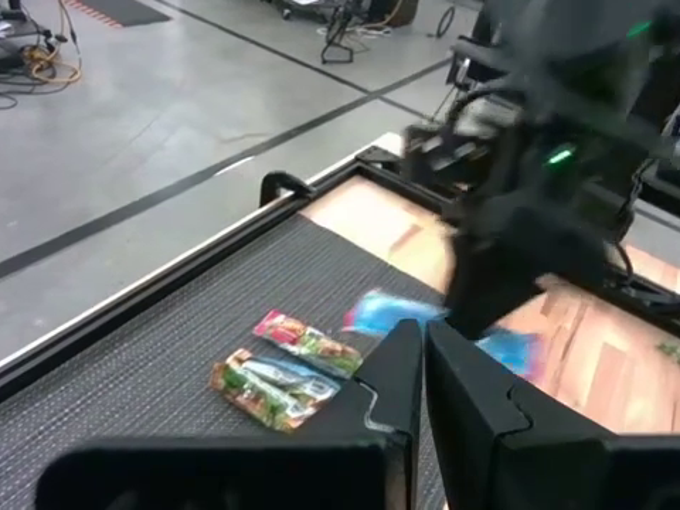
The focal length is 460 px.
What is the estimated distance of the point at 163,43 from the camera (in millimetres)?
3304

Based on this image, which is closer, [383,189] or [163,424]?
[163,424]

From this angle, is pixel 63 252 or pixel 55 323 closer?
pixel 55 323

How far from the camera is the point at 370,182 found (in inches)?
30.04

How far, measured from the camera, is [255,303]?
1.762 ft

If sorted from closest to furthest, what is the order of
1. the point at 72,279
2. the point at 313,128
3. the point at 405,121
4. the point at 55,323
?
1. the point at 55,323
2. the point at 72,279
3. the point at 313,128
4. the point at 405,121

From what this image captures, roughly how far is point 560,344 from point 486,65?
25.06 inches

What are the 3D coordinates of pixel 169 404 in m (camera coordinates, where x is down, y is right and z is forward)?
(0.138, -0.156, 0.434)

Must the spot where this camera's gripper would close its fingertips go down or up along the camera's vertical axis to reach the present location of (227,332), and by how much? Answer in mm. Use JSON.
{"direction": "down", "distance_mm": 63}

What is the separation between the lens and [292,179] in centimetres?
67.4

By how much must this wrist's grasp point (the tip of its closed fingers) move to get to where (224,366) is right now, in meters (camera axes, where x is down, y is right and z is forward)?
(0.084, -0.127, 0.331)

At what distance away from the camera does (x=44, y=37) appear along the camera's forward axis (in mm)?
2842

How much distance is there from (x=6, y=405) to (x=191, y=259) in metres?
0.221

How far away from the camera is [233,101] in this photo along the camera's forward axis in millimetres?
2818

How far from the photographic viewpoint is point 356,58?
3.688 metres

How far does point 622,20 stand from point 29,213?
2143 mm

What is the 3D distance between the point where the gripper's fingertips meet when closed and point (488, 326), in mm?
176

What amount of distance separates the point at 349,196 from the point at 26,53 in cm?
286.6

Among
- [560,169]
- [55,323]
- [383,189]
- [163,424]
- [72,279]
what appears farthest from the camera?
[72,279]

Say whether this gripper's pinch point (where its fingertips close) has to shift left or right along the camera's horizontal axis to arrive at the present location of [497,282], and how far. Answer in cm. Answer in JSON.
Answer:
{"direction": "right", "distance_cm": 7.1}

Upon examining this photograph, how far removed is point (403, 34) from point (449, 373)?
4.853 metres

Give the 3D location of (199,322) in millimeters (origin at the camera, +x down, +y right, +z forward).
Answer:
(72, -150, 508)

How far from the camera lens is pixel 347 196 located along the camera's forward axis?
0.726m

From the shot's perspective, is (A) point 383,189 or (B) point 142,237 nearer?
(A) point 383,189

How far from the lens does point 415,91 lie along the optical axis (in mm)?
3376

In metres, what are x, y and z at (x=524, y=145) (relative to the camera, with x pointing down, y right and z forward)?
(-0.062, 0.105, 0.251)

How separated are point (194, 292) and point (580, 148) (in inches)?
16.95
